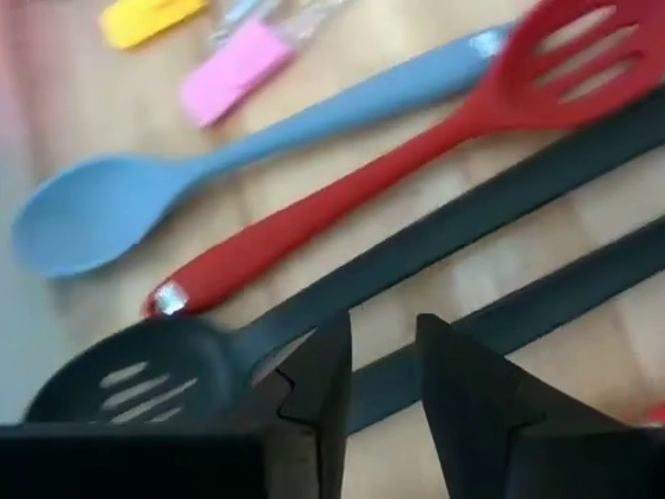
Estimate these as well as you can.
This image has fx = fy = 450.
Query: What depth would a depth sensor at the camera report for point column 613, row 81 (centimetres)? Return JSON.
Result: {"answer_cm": 18.9}
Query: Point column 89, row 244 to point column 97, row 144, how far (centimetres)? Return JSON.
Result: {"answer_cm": 6.3}
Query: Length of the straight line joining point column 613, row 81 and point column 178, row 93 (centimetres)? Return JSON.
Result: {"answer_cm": 21.1}
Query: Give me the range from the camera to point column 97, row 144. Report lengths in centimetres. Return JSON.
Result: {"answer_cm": 25.1}
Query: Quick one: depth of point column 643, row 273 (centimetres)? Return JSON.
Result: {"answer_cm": 16.9}
